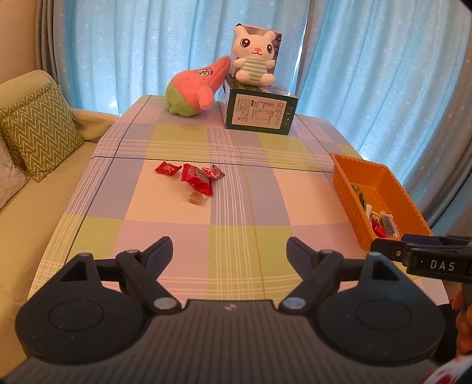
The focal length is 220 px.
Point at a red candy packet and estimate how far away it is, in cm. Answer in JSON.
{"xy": [192, 175], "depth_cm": 39.6}
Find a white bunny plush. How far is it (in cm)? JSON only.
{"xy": [253, 51], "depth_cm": 53.0}
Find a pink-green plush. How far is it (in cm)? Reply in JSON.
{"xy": [191, 91], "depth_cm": 60.4}
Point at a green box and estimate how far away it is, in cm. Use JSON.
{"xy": [266, 110], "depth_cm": 61.2}
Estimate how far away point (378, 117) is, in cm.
85.5
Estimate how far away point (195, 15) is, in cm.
73.1
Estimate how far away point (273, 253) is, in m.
0.34
